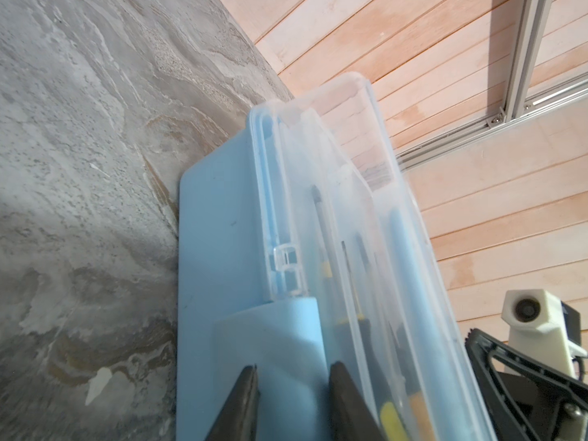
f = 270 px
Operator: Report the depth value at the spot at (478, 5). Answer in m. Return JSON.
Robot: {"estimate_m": 0.450}
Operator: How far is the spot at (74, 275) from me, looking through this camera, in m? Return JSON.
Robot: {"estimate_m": 0.116}
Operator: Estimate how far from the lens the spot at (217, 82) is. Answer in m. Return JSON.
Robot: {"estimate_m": 0.269}
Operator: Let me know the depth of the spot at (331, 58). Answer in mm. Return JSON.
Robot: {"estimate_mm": 477}
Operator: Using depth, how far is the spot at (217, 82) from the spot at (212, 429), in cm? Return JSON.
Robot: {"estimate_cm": 27.2}
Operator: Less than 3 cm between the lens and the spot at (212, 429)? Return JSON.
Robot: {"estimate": false}
